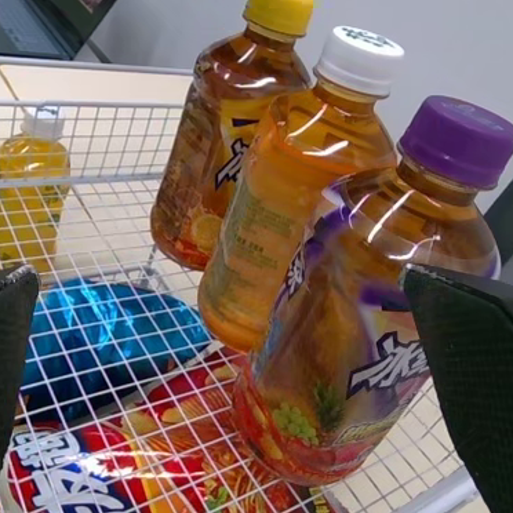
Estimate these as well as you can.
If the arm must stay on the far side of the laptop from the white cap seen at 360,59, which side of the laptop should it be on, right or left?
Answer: left
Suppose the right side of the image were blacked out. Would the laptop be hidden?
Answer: no
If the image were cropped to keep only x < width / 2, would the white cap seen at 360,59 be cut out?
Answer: yes
